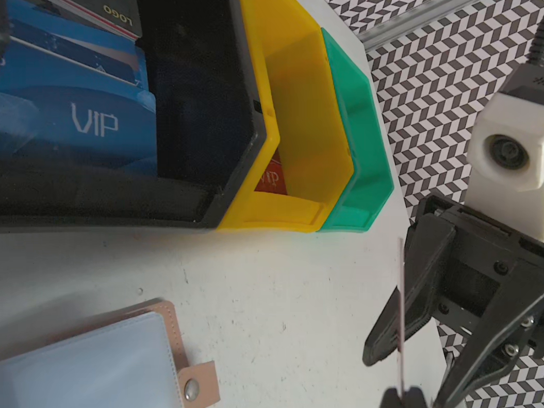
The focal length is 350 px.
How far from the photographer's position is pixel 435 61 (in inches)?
29.81

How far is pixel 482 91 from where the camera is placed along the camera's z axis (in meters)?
0.703

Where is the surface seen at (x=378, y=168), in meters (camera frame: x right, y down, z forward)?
(0.137, -0.041, 0.429)

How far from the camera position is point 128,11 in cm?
24.0

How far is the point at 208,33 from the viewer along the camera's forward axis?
23.9 centimetres

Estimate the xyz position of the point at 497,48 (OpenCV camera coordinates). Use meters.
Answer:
(0.506, -0.337, 0.675)

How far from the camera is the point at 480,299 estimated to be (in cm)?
18.3

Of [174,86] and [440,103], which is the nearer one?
[174,86]

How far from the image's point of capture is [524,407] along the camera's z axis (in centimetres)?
67.0

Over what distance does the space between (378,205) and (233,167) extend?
0.269 metres

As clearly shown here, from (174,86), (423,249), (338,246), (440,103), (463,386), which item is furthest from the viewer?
(440,103)

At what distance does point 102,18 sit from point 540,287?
26.7 centimetres

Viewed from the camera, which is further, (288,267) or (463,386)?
(288,267)

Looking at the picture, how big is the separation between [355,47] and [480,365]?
0.753 meters

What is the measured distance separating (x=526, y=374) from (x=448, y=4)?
82.3 centimetres

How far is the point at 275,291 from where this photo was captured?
31.7 centimetres

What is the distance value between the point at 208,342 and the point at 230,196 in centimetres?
9.2

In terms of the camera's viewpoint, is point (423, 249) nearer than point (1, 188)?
No

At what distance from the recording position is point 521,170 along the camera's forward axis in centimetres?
13.6

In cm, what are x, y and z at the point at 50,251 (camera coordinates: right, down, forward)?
(-9.5, 2.0, 19.8)

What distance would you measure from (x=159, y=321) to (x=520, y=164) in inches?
7.83

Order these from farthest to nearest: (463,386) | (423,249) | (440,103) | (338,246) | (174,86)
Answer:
(440,103)
(338,246)
(174,86)
(423,249)
(463,386)

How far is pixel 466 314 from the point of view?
0.608 feet
